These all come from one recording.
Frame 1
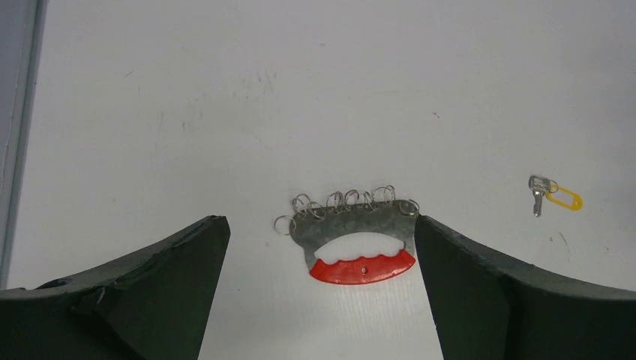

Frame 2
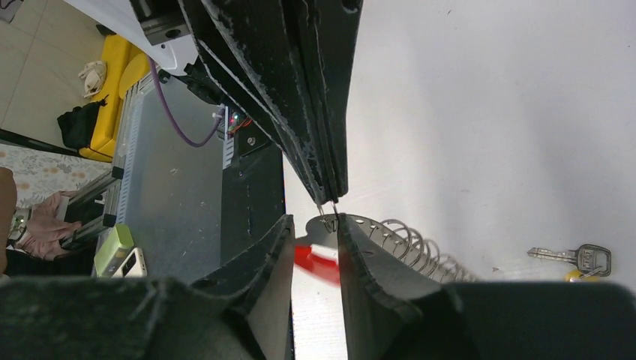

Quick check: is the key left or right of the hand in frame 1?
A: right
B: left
A
